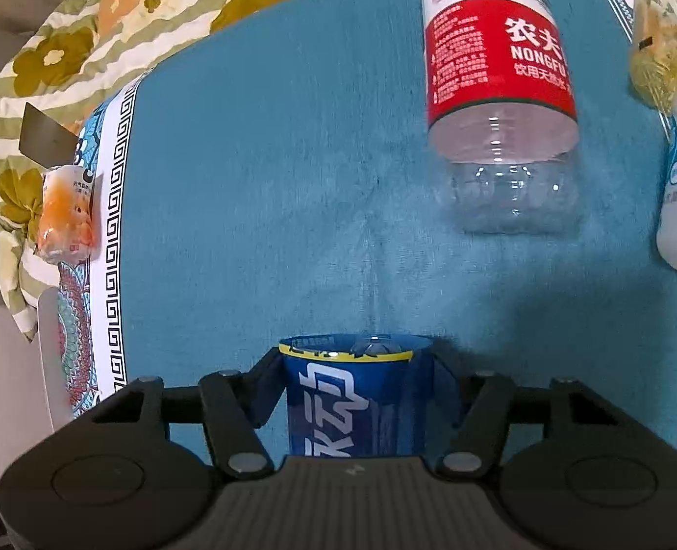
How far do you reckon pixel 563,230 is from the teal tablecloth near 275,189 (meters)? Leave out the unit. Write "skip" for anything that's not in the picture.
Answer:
0.156
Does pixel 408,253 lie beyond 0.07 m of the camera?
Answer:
Yes.
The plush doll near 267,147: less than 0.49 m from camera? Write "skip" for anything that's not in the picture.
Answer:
skip
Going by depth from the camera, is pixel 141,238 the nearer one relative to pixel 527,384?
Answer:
No.
